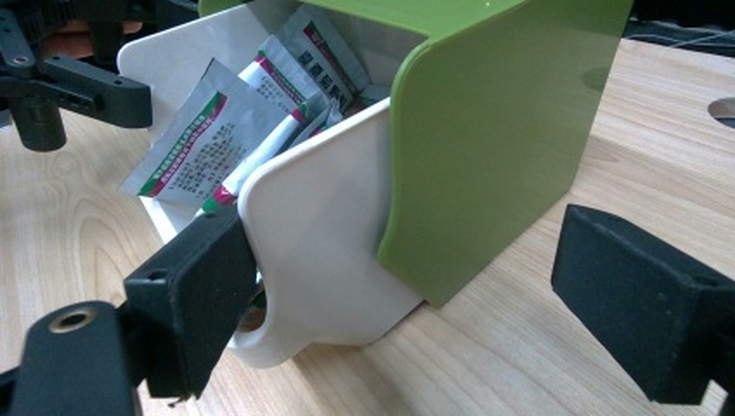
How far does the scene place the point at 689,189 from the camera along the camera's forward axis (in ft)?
0.706

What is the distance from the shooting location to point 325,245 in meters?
0.100

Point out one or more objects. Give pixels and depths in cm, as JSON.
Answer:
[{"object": "white wall", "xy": [321, 234], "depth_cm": 9.7}]

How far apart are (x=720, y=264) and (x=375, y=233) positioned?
179 millimetres

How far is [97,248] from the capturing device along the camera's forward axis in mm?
245

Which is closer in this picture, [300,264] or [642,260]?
[642,260]

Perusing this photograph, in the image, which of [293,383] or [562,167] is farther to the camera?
[562,167]

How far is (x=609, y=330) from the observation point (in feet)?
0.257

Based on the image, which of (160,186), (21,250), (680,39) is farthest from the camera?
(680,39)

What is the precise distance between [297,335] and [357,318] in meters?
0.035

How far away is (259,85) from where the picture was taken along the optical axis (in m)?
0.177

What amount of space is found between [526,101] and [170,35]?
156mm

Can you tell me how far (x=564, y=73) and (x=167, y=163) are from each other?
168 mm

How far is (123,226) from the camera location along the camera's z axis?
25.7 centimetres

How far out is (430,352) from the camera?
6.59 inches

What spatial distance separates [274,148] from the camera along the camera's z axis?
0.163 meters

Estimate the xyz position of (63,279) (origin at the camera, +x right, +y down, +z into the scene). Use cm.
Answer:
(-18.6, 4.4, 22.9)

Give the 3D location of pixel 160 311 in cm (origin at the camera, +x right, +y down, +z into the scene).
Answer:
(-3.4, 1.7, 6.1)
